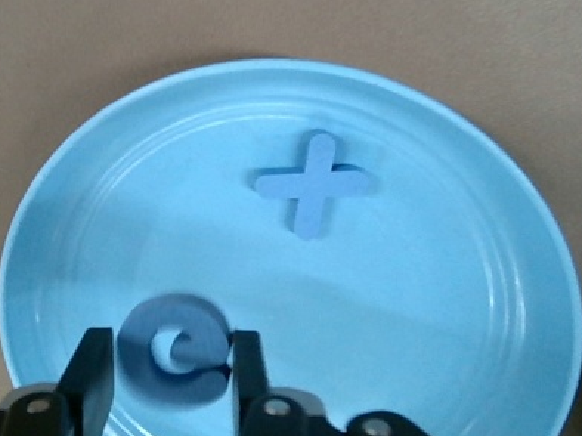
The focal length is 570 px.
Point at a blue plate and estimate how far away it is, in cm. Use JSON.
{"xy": [406, 288], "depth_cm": 20.4}
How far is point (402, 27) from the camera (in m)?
0.18
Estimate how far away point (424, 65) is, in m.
0.19
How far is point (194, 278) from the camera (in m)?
0.21
